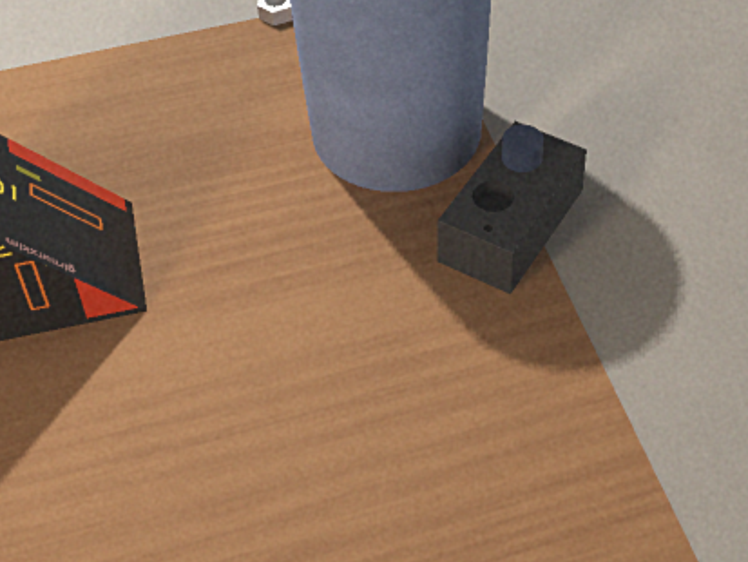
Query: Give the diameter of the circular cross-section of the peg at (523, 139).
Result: 2 centimeters
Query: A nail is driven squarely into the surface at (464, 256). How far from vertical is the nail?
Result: 90 deg
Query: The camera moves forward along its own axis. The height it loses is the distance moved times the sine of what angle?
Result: 51 deg
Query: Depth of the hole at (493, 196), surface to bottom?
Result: 1 centimeter
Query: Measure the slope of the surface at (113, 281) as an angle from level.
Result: 51 deg
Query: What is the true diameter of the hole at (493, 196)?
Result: 2 centimeters
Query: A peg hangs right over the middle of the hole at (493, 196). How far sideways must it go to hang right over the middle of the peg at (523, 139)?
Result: 3 centimeters
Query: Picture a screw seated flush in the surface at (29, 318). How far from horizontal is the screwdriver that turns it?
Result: 0 deg
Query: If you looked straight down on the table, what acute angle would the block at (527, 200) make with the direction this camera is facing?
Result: 35 deg
